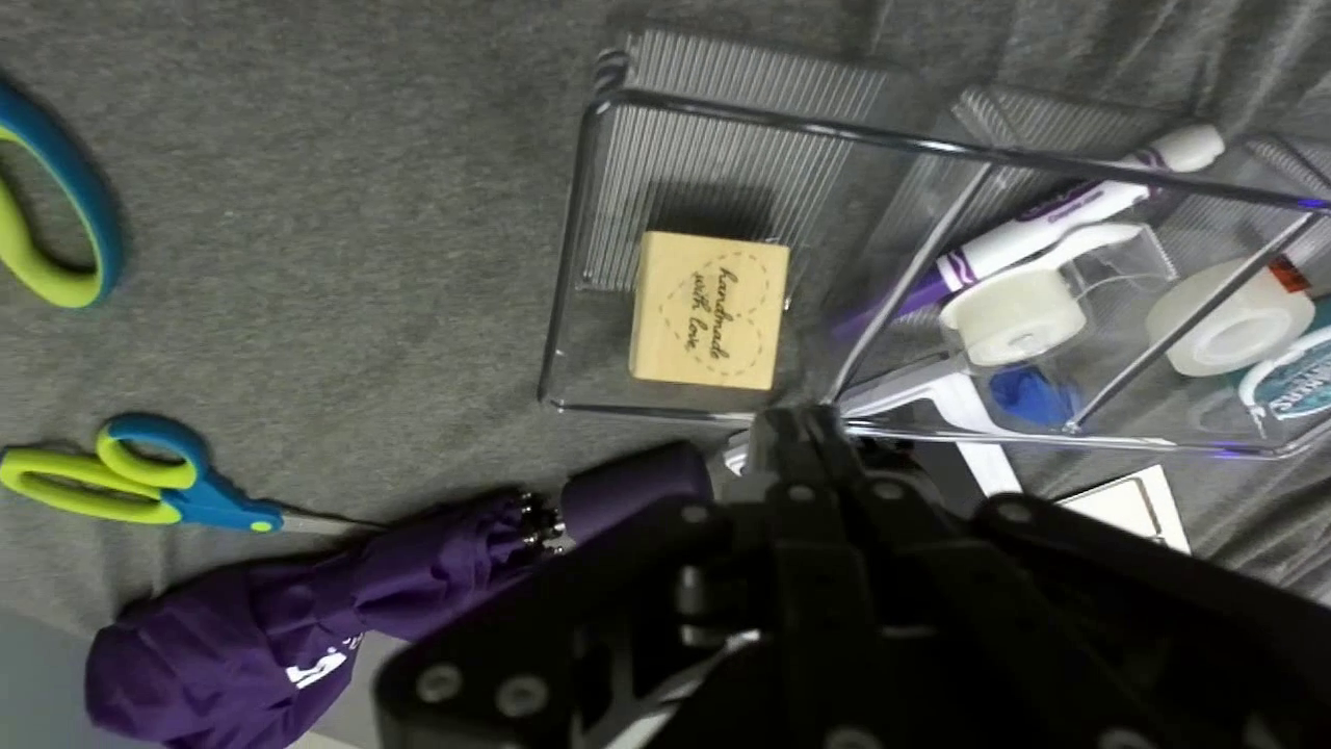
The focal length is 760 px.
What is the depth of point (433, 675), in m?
0.086
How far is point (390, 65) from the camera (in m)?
0.223
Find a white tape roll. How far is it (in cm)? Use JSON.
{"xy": [1014, 315], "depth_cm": 31.6}
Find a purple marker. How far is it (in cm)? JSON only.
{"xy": [1185, 152], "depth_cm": 26.6}
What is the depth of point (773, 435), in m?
0.157
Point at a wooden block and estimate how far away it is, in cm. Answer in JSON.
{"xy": [709, 279], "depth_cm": 26.5}
